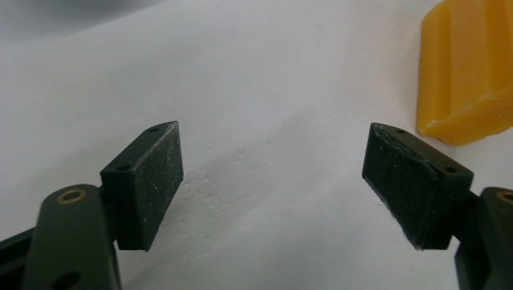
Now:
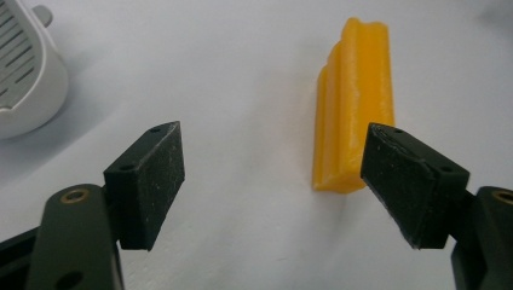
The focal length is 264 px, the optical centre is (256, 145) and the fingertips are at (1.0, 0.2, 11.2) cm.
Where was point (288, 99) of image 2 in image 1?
[389, 34]
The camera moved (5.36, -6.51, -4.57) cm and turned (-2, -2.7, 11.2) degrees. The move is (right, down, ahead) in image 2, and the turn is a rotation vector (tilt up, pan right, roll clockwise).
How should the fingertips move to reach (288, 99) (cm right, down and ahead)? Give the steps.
Match in image 1: (389, 34)
Lens distortion: small
Without the rotation = (389, 34) rotated by (2, 2.7, -11.2) degrees = (381, -6)
Disparity in y = -6 - 99 = -105 px
Pixels from centre = -6 - 145 = -151 px
Depth = (focal length * move down - pixels from centre * move ahead) / disparity = (264 * (-6.51) - (-151) * (-4.57)) / (-105) = (-1718.64 - 690.07) / (-105) = -2408.71 / (-105) = 22.9 cm
Right of the camera = (x - centre x) * depth / focal length = (288 - 256) * 22.9 / 264 = 2.8 cm
Down from the camera = (y - centre y) * depth / focal length = (99 - 145) * 22.9 / 264 = -4.0 cm
Offset = (right, down, depth) - fingertips = (2.8, -4.0, 22.9) - (1.0, 0.2, 11.2) = (1.8, -4.2, 11.7) cm
Between the fingers? no
